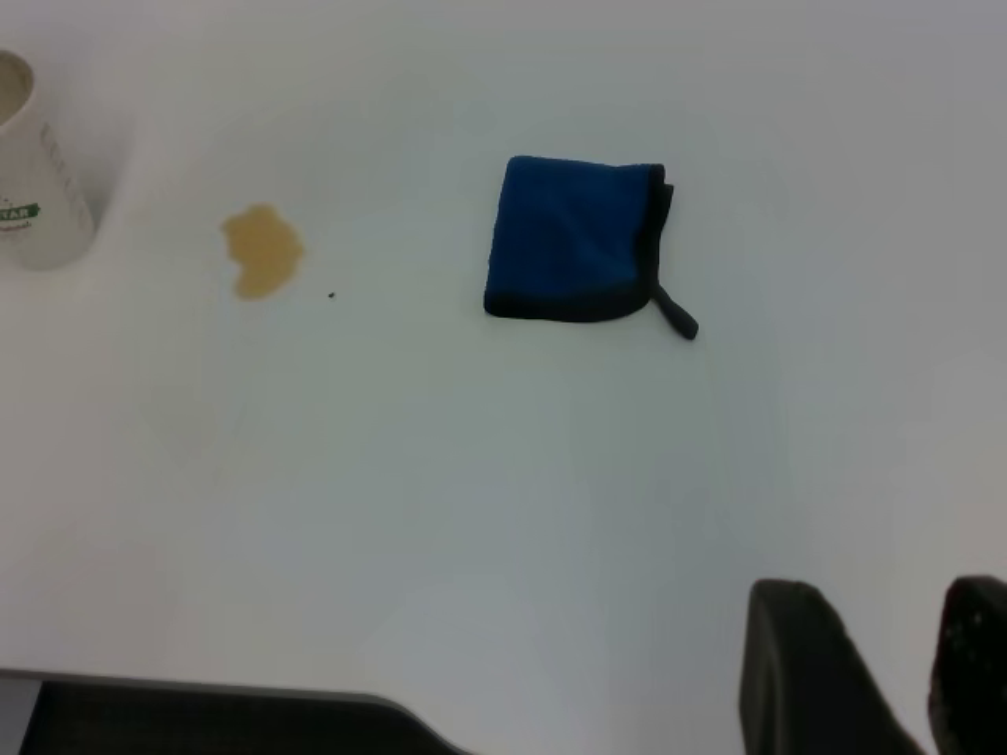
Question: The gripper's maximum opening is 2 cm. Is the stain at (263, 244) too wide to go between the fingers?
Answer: Yes.

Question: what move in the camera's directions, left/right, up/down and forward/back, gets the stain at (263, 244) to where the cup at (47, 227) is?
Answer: Left: 12.2 cm / up: 0.5 cm / back: 3.3 cm.

